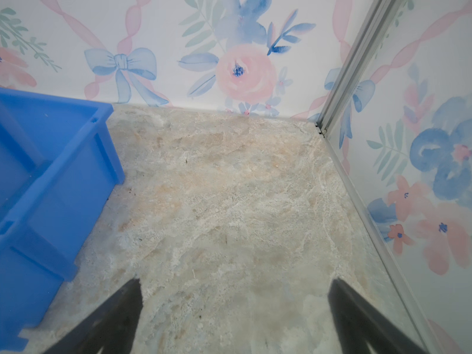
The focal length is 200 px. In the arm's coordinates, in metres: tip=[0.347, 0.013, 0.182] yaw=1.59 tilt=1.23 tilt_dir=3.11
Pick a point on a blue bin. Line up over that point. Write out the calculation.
Blue bin: at (16, 236)
Going straight down, the gripper lands at: (221, 341)
Gap right in the image ≈ -0.171 m
Gap up in the image ≈ 0.046 m
Image right, in the arm's axes = (cos(yaw), sin(yaw)) = (cos(1.59), sin(1.59)) = (-0.019, 1.000)
Image up, in the arm's axes = (-sin(yaw), cos(yaw)) = (-1.000, -0.019)
Move = gap right · image right + gap up · image up = -0.171 · (-0.019, 1.000) + 0.046 · (-1.000, -0.019) = (-0.043, -0.172) m
Target = tip + move = (0.347, 0.013) + (-0.043, -0.172) = (0.304, -0.159) m
Distance to move = √((-0.043)² + (-0.172)²) = 0.177 m
Lined up to begin with (within 0.02 m)? 0.177 ≥ 0.02, so no
